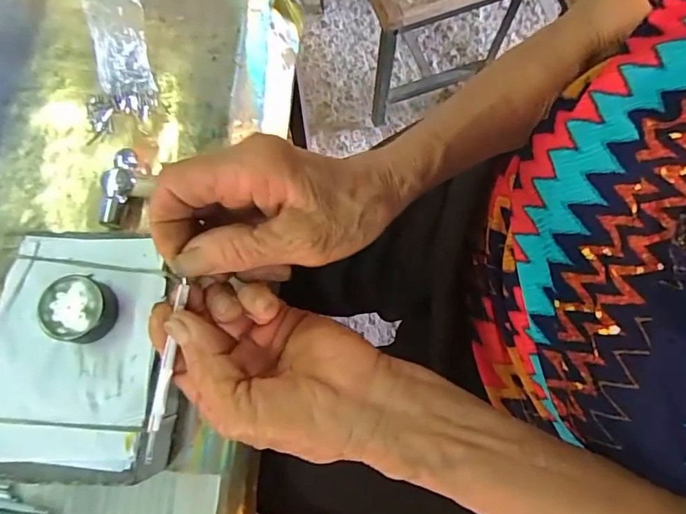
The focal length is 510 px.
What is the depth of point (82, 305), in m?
0.29
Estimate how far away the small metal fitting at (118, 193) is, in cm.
38.8
